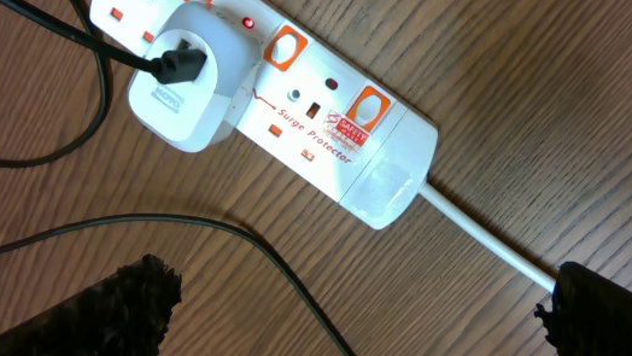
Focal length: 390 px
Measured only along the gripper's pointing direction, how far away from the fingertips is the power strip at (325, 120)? Roughly 12.1 centimetres ahead of the tips.
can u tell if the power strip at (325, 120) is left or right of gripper Left, no doubt.
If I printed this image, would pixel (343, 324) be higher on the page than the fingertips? No.
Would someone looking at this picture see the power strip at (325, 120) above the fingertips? Yes.
